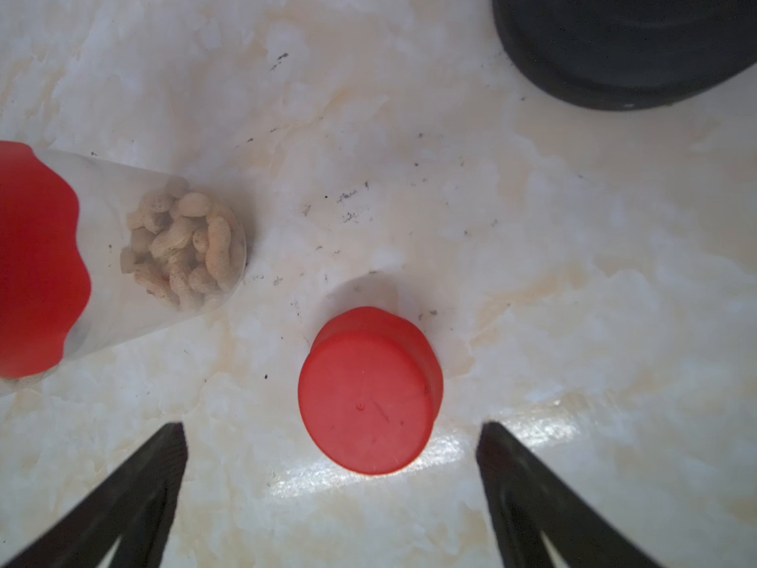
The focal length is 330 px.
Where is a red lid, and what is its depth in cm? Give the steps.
Position in the image: (369, 379)
Edge pixels: (304, 365), (435, 417)
Span in the image = sqrt((435 - 304)**2 + (417 - 365)**2) = 141 px
Physical span ~ 6.1 cm
Depth = focal length * physical span / span in the image = 330 * 6.1 / 141 = 14.3 cm
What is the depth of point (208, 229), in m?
0.166
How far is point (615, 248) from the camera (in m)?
0.146
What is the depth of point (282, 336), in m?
0.198
